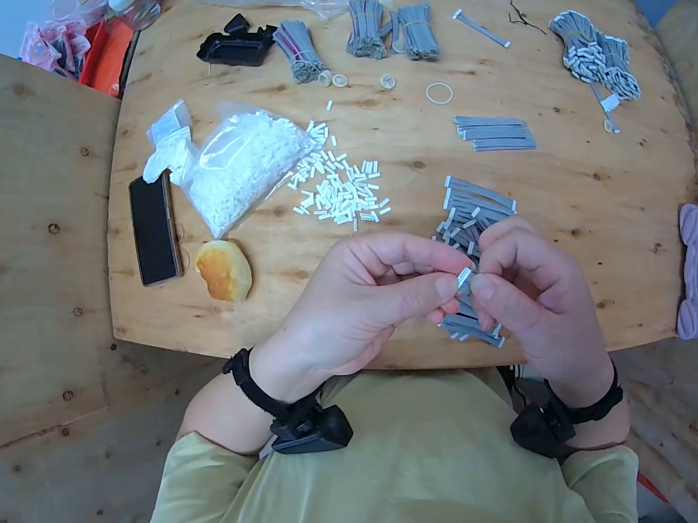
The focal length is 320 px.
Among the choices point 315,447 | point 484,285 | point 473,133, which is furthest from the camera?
point 473,133

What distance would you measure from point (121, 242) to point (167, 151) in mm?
170

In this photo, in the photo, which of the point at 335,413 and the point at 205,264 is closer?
the point at 335,413

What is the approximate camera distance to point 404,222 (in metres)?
0.349

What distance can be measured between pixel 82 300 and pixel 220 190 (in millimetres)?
306

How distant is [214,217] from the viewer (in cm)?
34.5

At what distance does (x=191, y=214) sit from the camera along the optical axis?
390mm

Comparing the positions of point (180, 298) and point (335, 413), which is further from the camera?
point (180, 298)

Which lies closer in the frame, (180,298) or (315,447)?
(315,447)

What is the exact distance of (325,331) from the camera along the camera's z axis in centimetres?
17.0

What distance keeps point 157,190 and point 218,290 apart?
17.9cm

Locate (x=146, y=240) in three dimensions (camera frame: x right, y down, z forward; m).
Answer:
(-0.286, -0.031, 0.380)

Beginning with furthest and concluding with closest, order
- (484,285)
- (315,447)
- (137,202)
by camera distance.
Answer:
1. (137,202)
2. (315,447)
3. (484,285)

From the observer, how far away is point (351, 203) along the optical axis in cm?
35.3

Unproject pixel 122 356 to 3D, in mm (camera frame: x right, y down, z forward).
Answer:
(-398, 172, 434)

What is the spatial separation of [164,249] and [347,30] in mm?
396

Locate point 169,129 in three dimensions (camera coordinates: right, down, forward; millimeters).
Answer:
(-256, -194, 372)

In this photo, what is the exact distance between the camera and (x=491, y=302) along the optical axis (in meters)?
0.161

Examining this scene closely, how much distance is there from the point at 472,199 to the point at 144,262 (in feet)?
1.443

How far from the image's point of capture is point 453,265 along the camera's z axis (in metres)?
0.174

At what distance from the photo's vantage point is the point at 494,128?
32.5 cm

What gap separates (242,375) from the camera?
209 mm

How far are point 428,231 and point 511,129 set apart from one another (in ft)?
0.554
